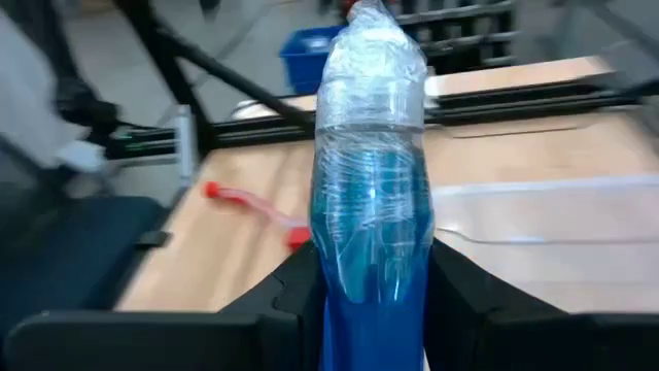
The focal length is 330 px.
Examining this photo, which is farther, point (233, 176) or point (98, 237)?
point (98, 237)

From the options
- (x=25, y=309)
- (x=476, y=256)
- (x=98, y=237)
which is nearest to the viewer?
(x=476, y=256)

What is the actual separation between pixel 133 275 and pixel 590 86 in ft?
2.553

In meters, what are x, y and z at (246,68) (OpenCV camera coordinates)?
(-0.734, -1.030, 2.888)

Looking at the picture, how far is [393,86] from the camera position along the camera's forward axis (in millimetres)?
84

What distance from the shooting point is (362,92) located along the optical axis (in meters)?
0.085

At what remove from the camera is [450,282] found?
7.0 centimetres

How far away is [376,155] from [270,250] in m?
0.406

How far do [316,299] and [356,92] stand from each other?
0.168 feet

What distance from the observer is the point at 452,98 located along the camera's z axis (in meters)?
0.606

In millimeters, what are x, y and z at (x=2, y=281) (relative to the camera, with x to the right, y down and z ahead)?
(-928, 268, 933)

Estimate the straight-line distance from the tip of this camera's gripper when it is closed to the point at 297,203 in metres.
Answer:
0.416

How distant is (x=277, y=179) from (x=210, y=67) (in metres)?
0.220

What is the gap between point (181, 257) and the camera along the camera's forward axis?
490 mm

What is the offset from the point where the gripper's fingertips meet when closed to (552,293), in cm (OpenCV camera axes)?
(21.9, 9.1, 23.1)

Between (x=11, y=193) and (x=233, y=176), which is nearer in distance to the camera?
(x=233, y=176)

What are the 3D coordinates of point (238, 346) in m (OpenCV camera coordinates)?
(-0.010, 0.017, 0.035)

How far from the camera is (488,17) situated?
5.948 ft

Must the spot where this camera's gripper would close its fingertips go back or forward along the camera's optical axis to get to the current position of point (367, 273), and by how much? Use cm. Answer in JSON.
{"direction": "back", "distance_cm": 3.5}

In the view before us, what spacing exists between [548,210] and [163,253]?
1.775 ft

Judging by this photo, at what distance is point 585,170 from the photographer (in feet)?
1.462

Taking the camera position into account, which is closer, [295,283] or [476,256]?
[295,283]

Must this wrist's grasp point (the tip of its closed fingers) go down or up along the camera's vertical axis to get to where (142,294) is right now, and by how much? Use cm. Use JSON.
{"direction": "down", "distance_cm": 12.9}

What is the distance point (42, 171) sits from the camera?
1.118 m

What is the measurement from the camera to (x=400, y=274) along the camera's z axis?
74 millimetres

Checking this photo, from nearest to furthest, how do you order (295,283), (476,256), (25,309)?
(295,283) → (476,256) → (25,309)

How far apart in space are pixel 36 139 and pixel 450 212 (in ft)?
7.885
